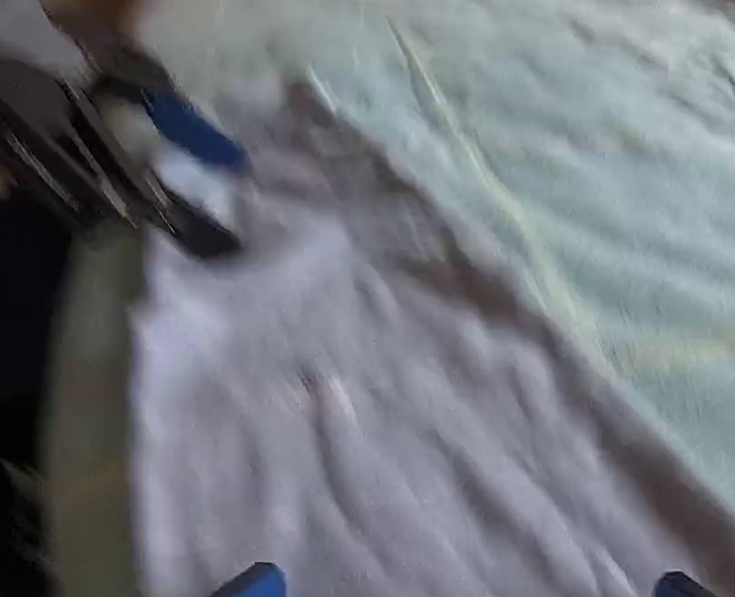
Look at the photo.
Prompt: what depth is the spot at (306,393) at
Use centimeters. Format: JSON
Response: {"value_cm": 20.3}

Prompt: So how far is the spot at (478,492) from the spot at (507,272)? Use centimeters. Format: JSON
Response: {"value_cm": 8.9}

Prompt: I'm trying to tell which is farther from the camera, the spot at (507,272) or the spot at (478,492). Format: JSON
Response: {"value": "spot at (507,272)"}

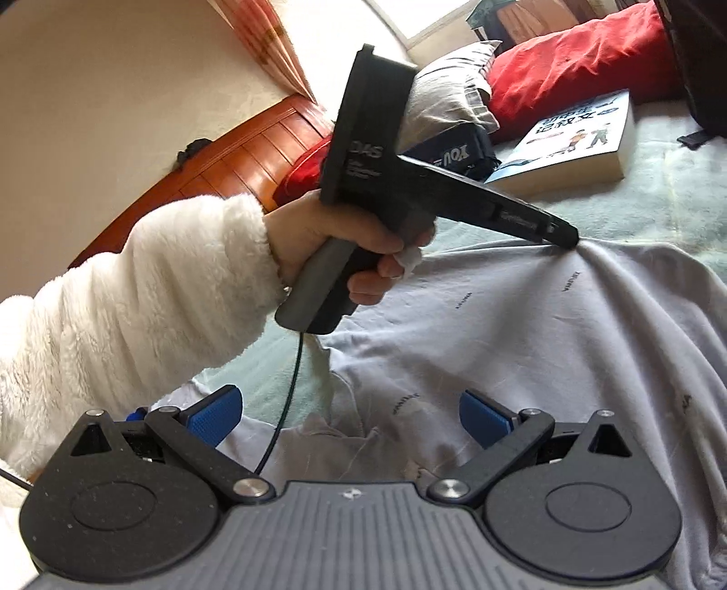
Prompt: what depth is the spot at (218,206) at
Use centimeters. Format: JSON
Response: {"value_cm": 21.4}

Prompt: So how far is the spot at (560,444) from the spot at (296,373)? Use centimeters. Format: JSON
Response: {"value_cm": 27.3}

Prompt: I'm trying to tell which is farther from the camera, the spot at (296,373) or the spot at (560,444). Format: JSON
Response: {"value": "spot at (296,373)"}

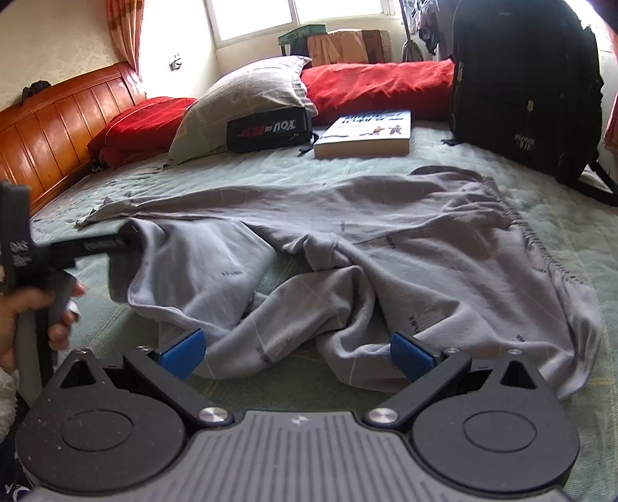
Prompt: what depth is the spot at (498,90) at
Use centimeters. Format: JSON
Response: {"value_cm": 37.2}

Prompt: So how far is the spot at (319,63) from the spot at (482,161)? Use centimeters. Format: JSON
Response: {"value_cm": 151.7}

Prompt: I'm trying to tell which is farther from the camera, the spot at (317,86) or the spot at (482,161). Format: JSON
Response: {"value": "spot at (317,86)"}

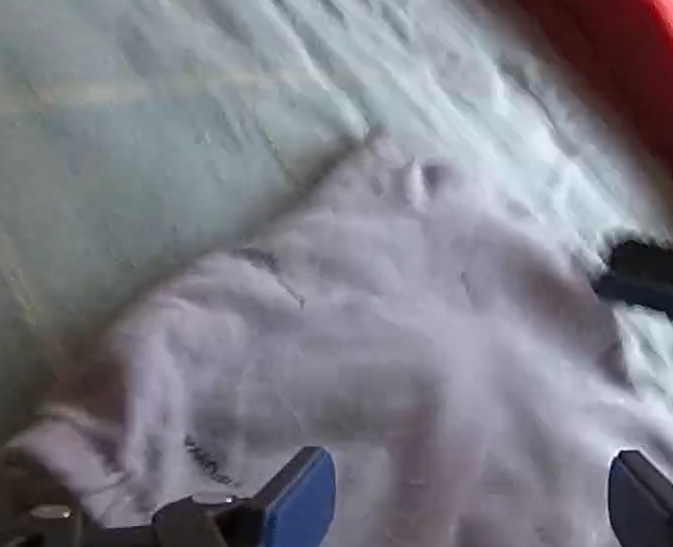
Prompt: what depth is the spot at (0,415) at
Use centimeters. Format: JSON
Response: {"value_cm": 17.3}

Prompt: So how far is the spot at (57,389) from the spot at (432,451)? Use centimeters. Format: JSON
Response: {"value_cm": 11.5}

Prompt: I'm trying to tell which is farther from the camera, the spot at (391,454) or the spot at (57,389). Format: JSON
Response: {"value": "spot at (391,454)"}

